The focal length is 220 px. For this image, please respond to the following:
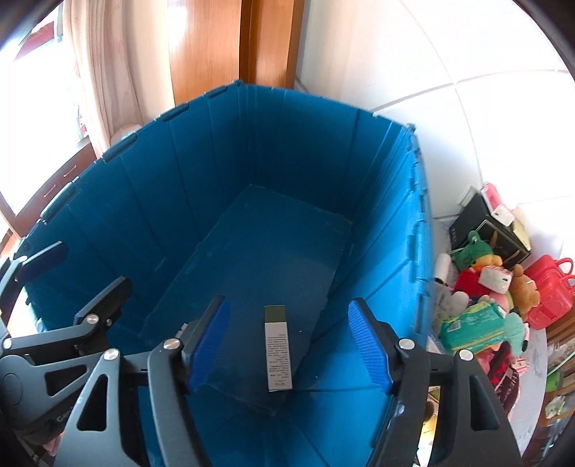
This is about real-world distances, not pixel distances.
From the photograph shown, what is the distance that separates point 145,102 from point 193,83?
2.291 feet

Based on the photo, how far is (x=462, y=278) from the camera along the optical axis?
0.443 meters

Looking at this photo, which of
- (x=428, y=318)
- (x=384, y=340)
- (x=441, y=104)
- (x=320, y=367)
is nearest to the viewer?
(x=384, y=340)

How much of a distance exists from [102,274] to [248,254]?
12.44 inches

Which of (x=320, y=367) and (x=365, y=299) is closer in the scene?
(x=365, y=299)

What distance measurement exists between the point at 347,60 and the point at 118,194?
62.5 centimetres

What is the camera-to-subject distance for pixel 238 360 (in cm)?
36.1

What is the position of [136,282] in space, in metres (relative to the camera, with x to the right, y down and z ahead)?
(-0.274, 0.072, 0.330)

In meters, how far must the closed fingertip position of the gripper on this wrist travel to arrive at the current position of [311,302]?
0.328

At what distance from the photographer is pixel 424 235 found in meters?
0.165

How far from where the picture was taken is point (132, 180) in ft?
0.859

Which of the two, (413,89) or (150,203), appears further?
(413,89)

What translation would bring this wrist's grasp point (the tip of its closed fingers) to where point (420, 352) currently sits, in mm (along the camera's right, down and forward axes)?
(48, 4, -66)

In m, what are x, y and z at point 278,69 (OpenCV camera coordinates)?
(-0.024, -0.461, 0.452)

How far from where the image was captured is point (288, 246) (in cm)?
51.6

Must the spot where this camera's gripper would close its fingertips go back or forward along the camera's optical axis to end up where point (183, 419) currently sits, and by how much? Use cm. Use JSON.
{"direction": "back", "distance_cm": 8.9}

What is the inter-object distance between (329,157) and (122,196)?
1.401 feet

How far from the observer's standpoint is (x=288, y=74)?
468 millimetres

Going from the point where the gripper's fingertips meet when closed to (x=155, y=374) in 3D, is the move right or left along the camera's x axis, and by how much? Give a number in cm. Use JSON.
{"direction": "left", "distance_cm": 4.5}

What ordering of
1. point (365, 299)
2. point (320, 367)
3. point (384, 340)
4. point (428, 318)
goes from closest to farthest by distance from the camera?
point (384, 340) < point (428, 318) < point (365, 299) < point (320, 367)

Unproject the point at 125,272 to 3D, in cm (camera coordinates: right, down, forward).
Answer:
(-27.4, 4.9, 29.8)

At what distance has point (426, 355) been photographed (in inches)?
2.40

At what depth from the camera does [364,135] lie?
0.408m

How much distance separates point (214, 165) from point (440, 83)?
0.616m

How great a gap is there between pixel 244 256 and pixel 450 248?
627 millimetres

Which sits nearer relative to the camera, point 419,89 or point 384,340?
point 384,340

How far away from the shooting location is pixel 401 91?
43.2cm
